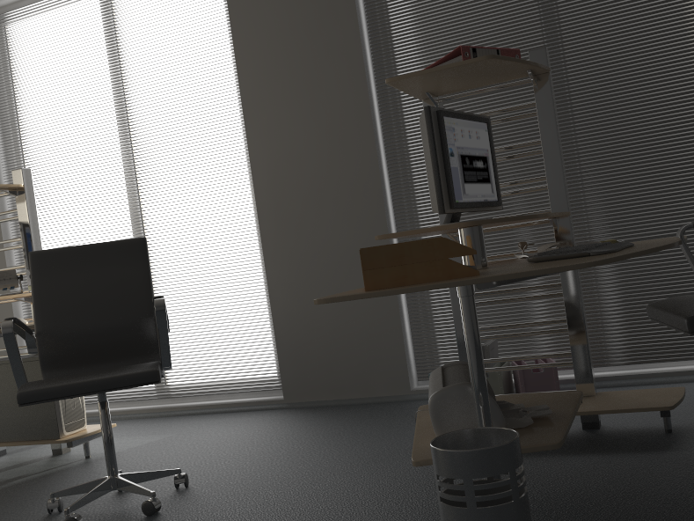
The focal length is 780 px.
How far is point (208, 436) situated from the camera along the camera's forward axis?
4.15 m

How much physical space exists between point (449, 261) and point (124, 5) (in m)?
3.78

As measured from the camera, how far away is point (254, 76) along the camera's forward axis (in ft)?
15.1

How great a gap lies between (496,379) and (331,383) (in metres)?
1.10

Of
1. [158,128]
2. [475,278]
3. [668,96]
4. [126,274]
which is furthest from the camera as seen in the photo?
[158,128]

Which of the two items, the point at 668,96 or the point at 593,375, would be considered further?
the point at 668,96

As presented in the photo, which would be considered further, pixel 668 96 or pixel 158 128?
pixel 158 128

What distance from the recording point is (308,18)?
447 centimetres

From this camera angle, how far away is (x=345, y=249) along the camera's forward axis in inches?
175

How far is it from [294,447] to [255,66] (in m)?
2.27

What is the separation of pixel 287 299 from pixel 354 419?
0.91 metres

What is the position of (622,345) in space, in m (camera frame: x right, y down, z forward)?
(1.41, 0.43, 3.99)

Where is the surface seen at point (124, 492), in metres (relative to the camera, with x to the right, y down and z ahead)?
(-0.92, 0.96, 3.23)

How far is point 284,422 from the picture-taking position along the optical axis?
4.21 meters

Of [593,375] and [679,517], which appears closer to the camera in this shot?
[679,517]

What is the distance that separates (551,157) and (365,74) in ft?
4.98

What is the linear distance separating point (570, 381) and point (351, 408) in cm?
119

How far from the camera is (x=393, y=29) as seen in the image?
4353 mm

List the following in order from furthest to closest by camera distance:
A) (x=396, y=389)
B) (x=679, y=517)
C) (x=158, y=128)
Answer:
(x=158, y=128), (x=396, y=389), (x=679, y=517)

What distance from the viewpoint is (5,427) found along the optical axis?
404 centimetres

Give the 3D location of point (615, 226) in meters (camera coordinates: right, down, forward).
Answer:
(1.36, -0.17, 3.97)

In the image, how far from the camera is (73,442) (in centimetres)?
392

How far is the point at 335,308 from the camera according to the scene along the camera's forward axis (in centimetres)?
450
